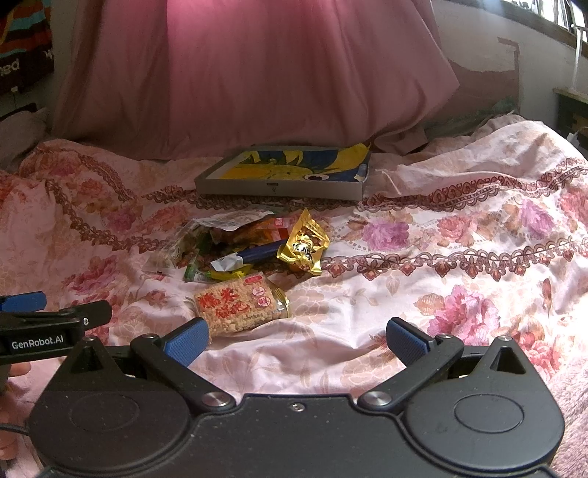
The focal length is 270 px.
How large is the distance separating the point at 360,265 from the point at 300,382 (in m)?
0.178

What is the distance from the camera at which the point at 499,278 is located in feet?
1.039

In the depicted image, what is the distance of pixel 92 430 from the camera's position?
0.036 meters

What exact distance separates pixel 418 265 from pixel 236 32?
0.824m

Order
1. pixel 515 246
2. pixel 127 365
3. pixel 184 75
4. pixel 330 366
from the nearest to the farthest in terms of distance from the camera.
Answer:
pixel 127 365 < pixel 330 366 < pixel 515 246 < pixel 184 75

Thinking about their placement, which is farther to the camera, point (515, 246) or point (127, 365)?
point (515, 246)

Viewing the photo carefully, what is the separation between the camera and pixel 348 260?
373 mm

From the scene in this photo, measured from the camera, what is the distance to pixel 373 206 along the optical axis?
0.491 metres

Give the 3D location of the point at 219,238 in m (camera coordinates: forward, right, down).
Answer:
(0.439, -0.128, -0.024)

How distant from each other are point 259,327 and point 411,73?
67.9 cm

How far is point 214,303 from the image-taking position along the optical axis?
1.023ft

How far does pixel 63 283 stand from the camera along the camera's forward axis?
408mm

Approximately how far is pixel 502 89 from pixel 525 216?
66.2 cm

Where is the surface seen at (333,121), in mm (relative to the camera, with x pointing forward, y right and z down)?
(705, 101, -370)

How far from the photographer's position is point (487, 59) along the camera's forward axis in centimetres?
57.3

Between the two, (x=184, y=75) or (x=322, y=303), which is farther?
(x=184, y=75)

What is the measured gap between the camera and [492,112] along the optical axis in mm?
655
